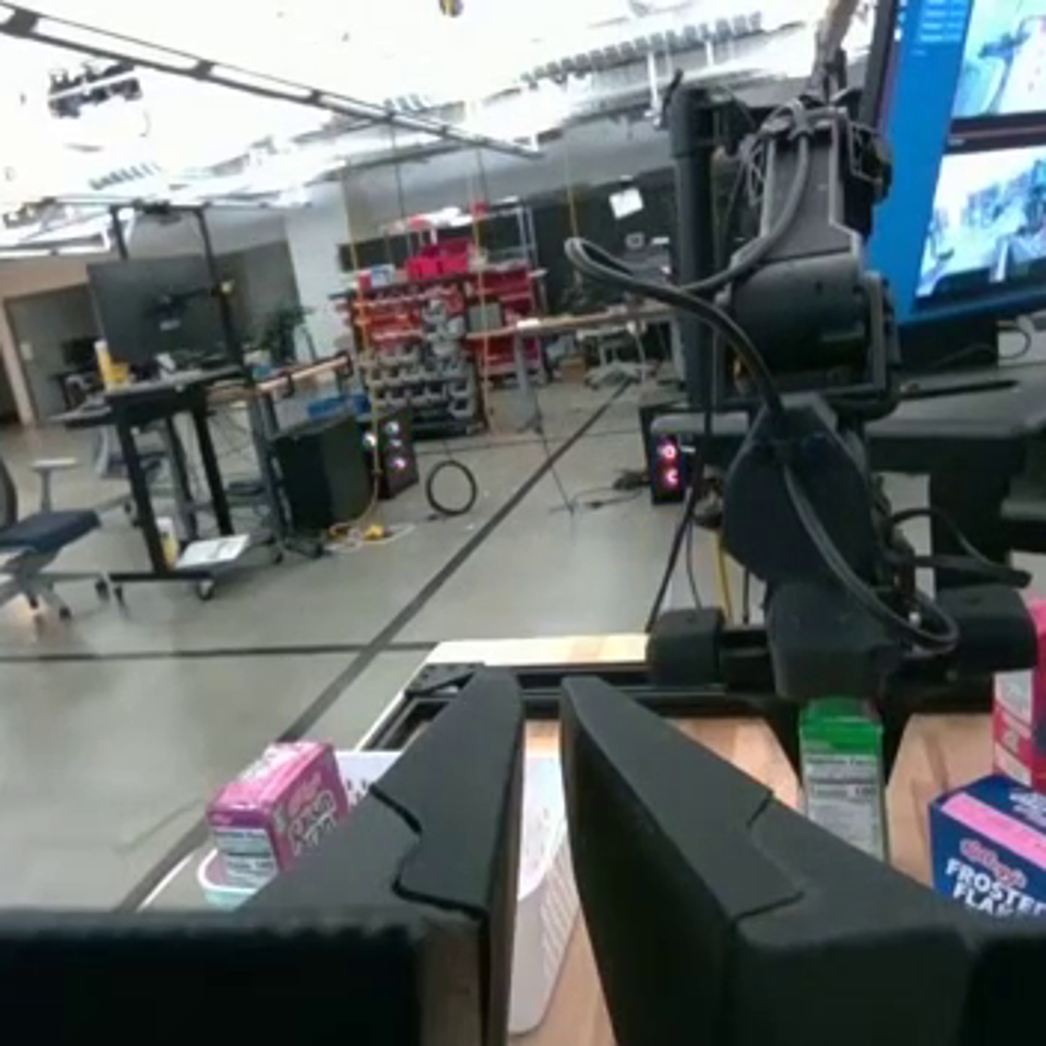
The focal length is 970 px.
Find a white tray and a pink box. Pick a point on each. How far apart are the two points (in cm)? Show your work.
White tray: pixel (545, 875), depth ≈ 50.0 cm
Pink box: pixel (280, 806), depth ≈ 48.3 cm
Gap in the image plane ≈ 14.0 cm
Depth gap = 50.0 - 48.3 = 1.7 cm
Straight-line distance = sqrt(gap in the image plane^2 + depth gap^2) = sqrt(14.0^2 + 1.7^2) = 14.1 cm
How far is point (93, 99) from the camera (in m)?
4.56
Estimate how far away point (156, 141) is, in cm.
472.5
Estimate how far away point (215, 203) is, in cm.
479.8
